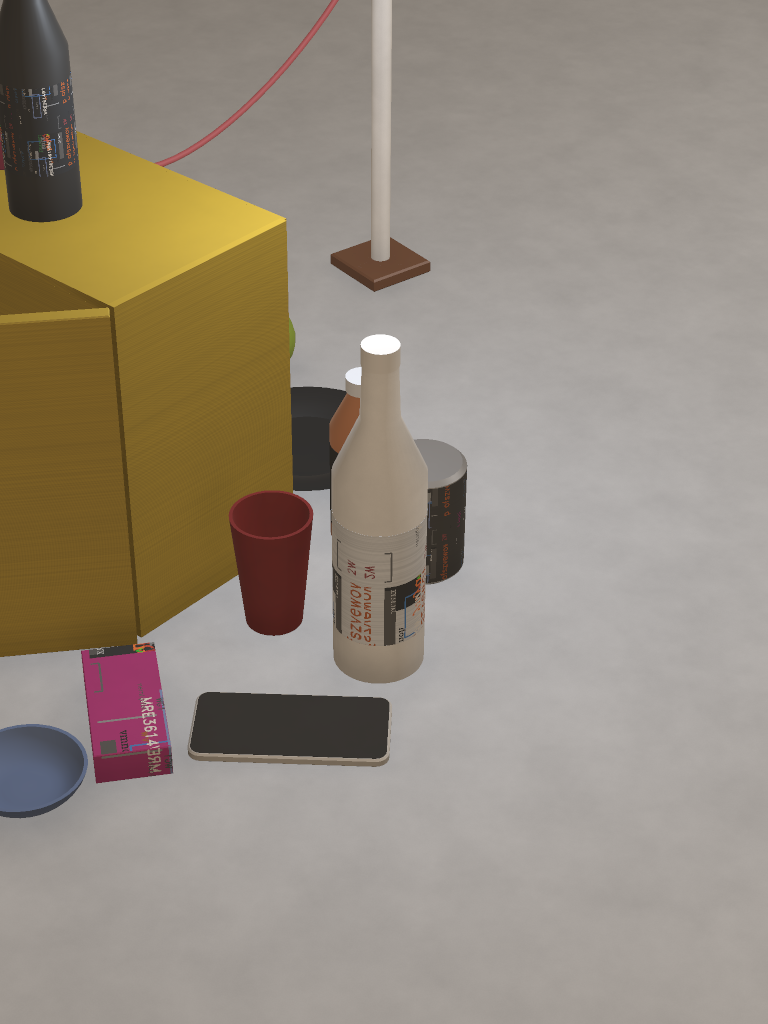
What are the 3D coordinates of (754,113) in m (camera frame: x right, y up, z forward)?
(0.479, 0.516, 2.551)

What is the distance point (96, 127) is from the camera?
2502 millimetres

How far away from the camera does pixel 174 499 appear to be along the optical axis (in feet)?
5.35

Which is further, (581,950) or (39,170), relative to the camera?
(39,170)

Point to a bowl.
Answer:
(38, 769)

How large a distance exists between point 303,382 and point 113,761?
60.2cm

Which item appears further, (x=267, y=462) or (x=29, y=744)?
(x=267, y=462)

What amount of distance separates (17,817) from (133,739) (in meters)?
0.11

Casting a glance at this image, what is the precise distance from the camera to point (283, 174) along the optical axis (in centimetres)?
239.6

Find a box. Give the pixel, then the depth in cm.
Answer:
(126,713), 154.8 cm

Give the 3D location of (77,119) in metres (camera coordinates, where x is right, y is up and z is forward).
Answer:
(-0.392, 0.502, 2.522)

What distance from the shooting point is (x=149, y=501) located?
1607mm

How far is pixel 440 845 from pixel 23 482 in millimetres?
431

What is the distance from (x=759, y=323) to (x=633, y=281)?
15.5cm

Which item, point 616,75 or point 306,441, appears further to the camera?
point 616,75

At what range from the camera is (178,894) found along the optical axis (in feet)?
4.70

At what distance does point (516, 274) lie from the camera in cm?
219.5

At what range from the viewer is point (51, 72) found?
1530mm

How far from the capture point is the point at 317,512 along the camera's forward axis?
5.973 ft
